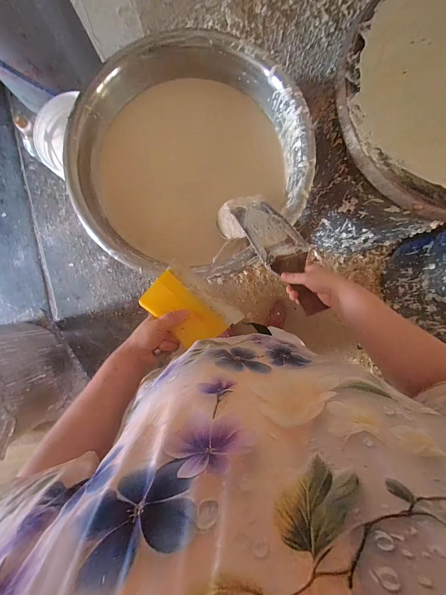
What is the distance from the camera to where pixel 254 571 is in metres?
0.139

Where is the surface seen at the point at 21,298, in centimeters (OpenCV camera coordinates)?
(-95.7, 0.6, 128.5)

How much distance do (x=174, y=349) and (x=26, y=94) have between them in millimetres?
1188

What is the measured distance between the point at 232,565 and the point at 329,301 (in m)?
0.424

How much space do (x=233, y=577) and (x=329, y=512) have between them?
0.214 ft

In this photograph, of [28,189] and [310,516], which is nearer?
[310,516]

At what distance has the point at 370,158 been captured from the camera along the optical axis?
609 mm

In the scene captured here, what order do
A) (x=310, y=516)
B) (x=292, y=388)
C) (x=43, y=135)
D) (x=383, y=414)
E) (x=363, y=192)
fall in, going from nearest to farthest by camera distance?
1. (x=310, y=516)
2. (x=383, y=414)
3. (x=292, y=388)
4. (x=363, y=192)
5. (x=43, y=135)

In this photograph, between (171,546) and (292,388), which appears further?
(292,388)

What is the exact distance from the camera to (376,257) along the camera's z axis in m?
1.251

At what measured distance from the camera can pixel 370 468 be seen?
18.2cm

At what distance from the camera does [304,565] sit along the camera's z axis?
14.1 centimetres

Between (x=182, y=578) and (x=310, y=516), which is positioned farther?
(x=310, y=516)

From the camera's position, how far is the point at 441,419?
9.13 inches

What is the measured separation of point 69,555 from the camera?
0.530ft

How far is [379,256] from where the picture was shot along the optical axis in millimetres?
1258

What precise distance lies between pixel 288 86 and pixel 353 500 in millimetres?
754

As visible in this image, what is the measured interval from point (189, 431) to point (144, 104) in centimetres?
78.5

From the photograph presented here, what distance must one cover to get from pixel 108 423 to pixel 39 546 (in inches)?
7.76

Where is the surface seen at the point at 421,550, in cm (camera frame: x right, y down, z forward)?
(10.4, 13.2, 14.2)

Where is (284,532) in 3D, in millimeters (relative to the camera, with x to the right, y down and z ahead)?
(35, 135, 155)

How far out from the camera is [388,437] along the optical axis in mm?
202

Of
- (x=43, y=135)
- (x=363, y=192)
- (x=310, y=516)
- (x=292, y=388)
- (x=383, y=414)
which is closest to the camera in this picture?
(x=310, y=516)
